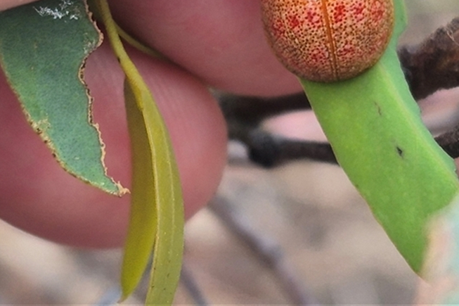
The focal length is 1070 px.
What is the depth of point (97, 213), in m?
0.080
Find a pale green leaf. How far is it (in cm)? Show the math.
Location: (138, 201)
Opposite edges: (127, 81), (127, 296)
Size in the image = 296 - 81 = 215 px
Real size ≈ 1.2 cm
Distance from the camera = focal length * real size / size in the image = 1070 * 1.2 / 215 = 6.0 cm
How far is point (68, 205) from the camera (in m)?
0.079
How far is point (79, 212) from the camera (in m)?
0.079
